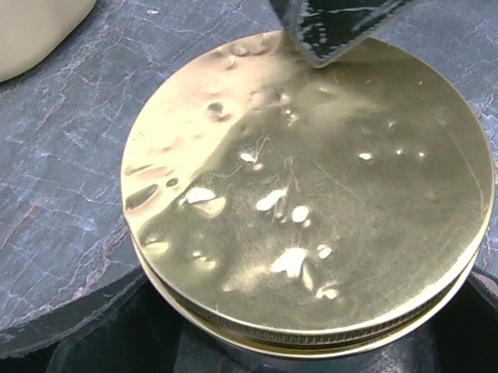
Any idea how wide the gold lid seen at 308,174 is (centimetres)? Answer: 8 centimetres.
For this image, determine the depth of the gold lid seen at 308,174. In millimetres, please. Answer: 90 millimetres.
